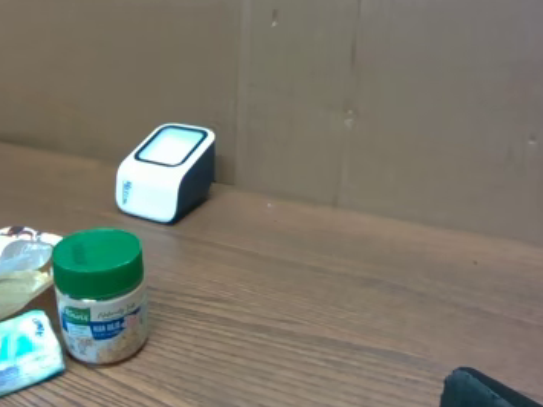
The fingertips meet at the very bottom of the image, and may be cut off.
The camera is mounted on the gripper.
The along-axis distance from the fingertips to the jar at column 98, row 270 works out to 0.22 meters.
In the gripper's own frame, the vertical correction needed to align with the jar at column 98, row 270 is 0.11 meters down.
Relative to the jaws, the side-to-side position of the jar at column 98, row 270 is 0.07 meters to the left.
